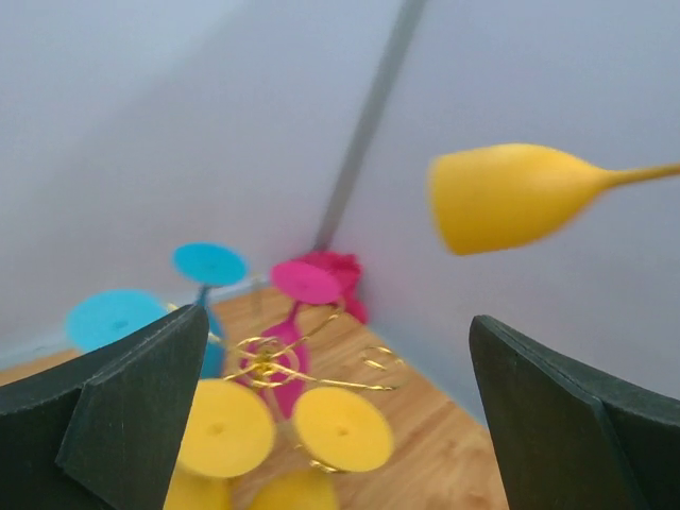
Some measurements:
### The yellow foot disc at (343, 429): how wide?
7.5 cm

### distance from camera to the pink cloth?
106.8 cm

### how far the pink cloth at (340, 260) from the yellow foot disc at (343, 429)
75.6 cm

